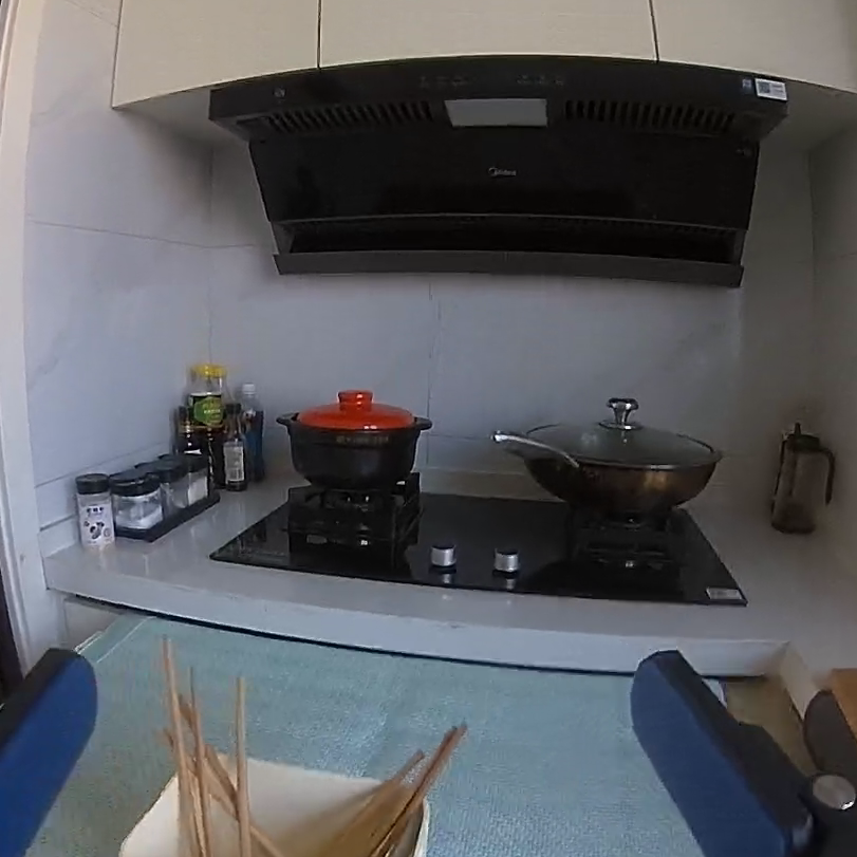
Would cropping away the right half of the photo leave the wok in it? no
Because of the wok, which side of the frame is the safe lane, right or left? left
